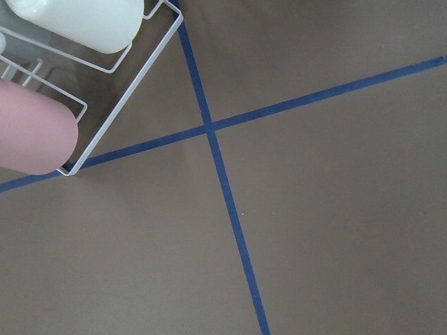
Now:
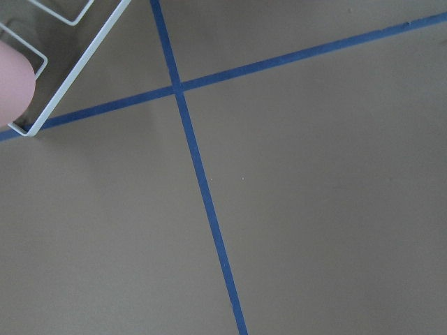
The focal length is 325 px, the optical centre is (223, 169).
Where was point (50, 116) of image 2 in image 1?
[89, 156]
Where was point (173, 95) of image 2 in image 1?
[205, 135]
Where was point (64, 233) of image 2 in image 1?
[104, 265]
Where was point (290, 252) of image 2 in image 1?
[321, 287]
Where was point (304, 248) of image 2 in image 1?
[336, 283]
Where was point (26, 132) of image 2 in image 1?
[68, 172]
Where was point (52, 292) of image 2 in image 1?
[93, 320]
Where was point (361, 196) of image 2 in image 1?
[393, 232]
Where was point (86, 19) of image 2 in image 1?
[122, 66]
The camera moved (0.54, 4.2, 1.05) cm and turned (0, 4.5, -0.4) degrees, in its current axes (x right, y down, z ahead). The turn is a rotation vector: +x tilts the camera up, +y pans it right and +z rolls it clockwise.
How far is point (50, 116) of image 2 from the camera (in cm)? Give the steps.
Match in image 1: (89, 156)
Lens distortion: small
Corrected for the turn = (89, 156) rotated by (0, -4.5, 0.4) degrees = (58, 154)
Shift in y = 154 - 116 = 38 px
Pixels from centre = 154 - 169 = -15 px
Depth = (focal length * move down - pixels from centre * move ahead) / shift = (325 * 4.2 - (-15) * 1.05) / 38 = (1365 - (-15.75)) / 38 = 1380.75 / 38 = 36.3 cm
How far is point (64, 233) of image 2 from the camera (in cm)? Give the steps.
Match in image 1: (104, 265)
Lens distortion: small
Corrected for the turn = (104, 265) rotated by (0, -4.5, 0.4) degrees = (73, 267)
Shift in y = 267 - 233 = 34 px
Pixels from centre = 267 - 169 = 98 px
Depth = (focal length * move down - pixels from centre * move ahead) / shift = (325 * 4.2 - 98 * 1.05) / 34 = (1365 - 102.9) / 34 = 1262.1 / 34 = 37.1 cm
